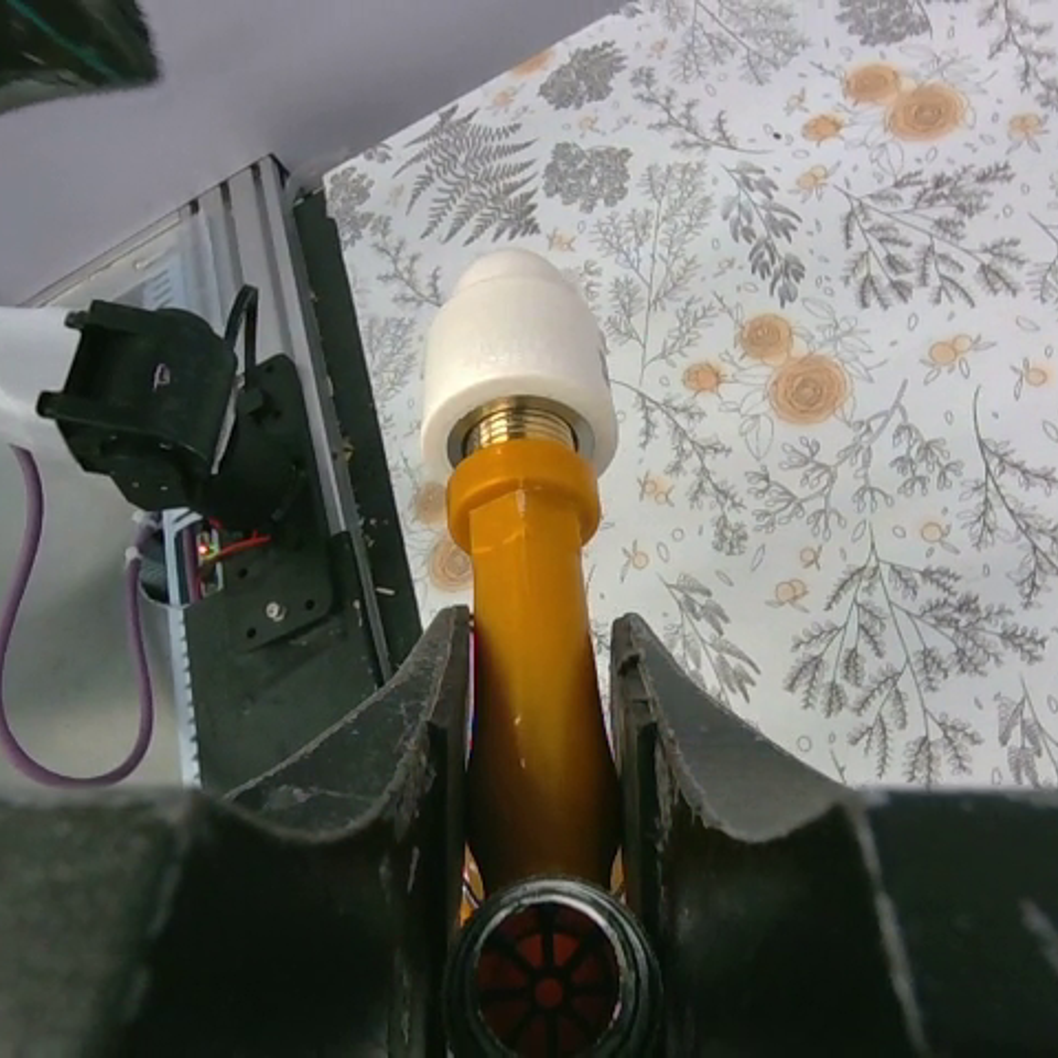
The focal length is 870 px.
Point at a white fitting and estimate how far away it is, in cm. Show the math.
Location: (514, 331)
Endpoints: (426, 366), (604, 360)
Size in the image = √((604 − 426)² + (366 − 360)²) = 178 px
Real size ≈ 3.4 cm
Depth = focal length × real size / size in the image = 870 × 3.4 / 178 = 16.6 cm
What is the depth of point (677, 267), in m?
0.492
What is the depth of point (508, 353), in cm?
15.4
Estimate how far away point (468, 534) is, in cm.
15.2
